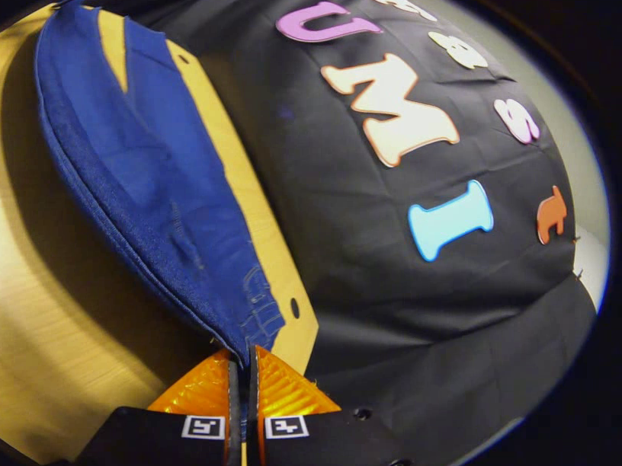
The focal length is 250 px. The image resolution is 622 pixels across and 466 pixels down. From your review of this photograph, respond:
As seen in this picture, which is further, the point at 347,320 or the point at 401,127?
the point at 347,320

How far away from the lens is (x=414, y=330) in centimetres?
72.5

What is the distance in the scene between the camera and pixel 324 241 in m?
0.68

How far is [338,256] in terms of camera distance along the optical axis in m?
0.69

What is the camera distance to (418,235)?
25.02 inches

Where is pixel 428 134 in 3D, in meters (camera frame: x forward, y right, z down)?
(0.556, 0.336, -0.295)

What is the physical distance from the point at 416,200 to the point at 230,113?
0.61 meters

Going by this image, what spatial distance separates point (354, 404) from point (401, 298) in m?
0.43

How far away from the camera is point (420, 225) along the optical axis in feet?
2.06

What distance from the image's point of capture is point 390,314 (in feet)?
2.35

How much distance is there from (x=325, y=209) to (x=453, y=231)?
38.4 cm

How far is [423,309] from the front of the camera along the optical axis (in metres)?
0.69

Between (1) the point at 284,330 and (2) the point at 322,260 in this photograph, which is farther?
(2) the point at 322,260

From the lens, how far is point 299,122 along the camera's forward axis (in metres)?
0.61

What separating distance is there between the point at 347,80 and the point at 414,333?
902 mm

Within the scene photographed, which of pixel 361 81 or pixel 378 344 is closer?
pixel 361 81

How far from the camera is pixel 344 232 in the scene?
2.183 feet

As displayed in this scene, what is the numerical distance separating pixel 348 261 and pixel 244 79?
2.276ft

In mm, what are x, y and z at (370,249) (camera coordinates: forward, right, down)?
(666, 167, 49)

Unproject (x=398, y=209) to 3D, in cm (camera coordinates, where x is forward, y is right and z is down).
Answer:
(62.8, 23.9, -7.3)

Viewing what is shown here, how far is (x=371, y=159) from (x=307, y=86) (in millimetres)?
291
